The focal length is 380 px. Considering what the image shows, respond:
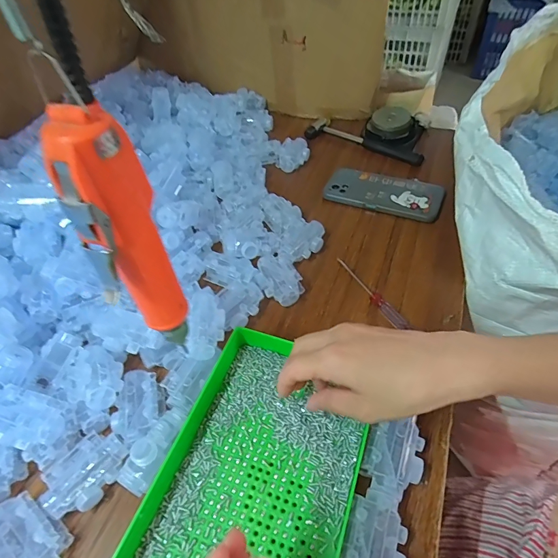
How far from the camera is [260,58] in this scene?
0.69 meters

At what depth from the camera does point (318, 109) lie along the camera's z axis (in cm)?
71.7

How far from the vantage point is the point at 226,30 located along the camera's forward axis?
2.207ft

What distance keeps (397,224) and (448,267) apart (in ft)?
0.32

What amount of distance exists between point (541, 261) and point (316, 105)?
0.50 metres

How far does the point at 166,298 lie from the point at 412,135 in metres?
0.53

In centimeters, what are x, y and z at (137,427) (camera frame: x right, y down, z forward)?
(-12.6, 13.2, 34.1)

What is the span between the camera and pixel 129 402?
35.6 centimetres

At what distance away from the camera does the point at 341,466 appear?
0.31 metres

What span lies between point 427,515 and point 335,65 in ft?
2.12

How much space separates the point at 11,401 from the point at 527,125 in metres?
0.72

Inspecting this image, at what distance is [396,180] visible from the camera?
1.840 feet

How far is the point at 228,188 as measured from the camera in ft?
1.83

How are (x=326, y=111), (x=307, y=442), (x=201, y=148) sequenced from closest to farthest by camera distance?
1. (x=307, y=442)
2. (x=201, y=148)
3. (x=326, y=111)

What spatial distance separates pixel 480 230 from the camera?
1.364 ft

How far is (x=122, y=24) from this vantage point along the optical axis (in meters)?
0.64

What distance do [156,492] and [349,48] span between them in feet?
2.19

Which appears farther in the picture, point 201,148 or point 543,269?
point 201,148

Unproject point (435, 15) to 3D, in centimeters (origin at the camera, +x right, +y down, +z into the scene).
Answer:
(65.5, -110.1, 159.2)

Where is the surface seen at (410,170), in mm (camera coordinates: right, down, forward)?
(205, -169, 593)

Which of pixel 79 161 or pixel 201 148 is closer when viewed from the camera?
pixel 79 161

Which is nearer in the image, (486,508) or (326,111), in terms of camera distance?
(486,508)

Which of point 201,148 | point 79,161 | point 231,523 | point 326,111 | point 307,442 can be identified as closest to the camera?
point 79,161
